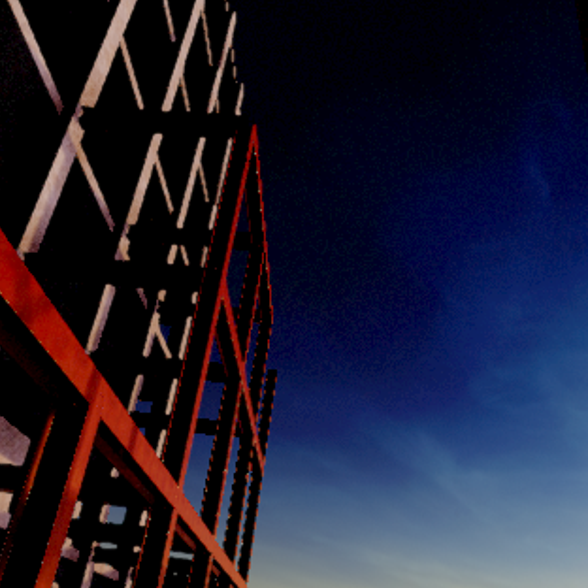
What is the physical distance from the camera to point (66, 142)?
12.9m

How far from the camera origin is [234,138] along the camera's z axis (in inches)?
511

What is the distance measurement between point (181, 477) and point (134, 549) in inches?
490

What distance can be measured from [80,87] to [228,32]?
16036mm

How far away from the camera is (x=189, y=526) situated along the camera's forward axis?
9.88 metres

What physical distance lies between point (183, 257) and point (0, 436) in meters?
9.52

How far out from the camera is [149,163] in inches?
723

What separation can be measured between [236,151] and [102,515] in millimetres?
10694

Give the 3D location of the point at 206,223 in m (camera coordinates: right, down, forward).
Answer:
(-3.96, -3.05, 26.98)

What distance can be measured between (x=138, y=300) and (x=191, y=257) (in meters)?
6.81

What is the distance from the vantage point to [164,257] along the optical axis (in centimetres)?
2102

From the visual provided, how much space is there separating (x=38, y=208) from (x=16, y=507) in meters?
8.31

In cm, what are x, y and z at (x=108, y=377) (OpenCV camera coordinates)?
(-794, 362, 2518)

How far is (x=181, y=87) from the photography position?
2226 centimetres

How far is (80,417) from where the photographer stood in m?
5.45

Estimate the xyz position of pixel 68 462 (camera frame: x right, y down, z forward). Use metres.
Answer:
(-2.02, 1.51, 5.22)

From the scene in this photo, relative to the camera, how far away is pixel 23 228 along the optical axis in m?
11.5

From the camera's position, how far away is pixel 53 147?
12.6 metres
